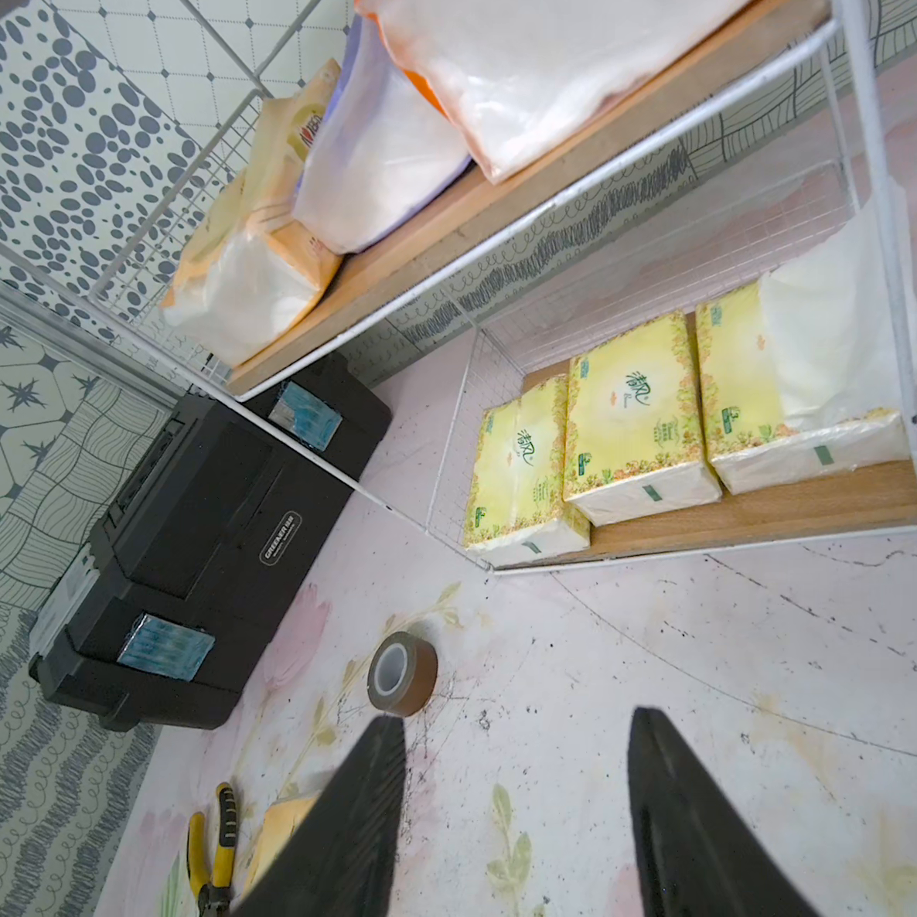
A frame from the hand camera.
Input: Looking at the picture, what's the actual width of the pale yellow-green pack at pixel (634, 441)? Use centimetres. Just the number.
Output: 9.1
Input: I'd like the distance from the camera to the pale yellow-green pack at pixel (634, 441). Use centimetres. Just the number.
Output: 33.0
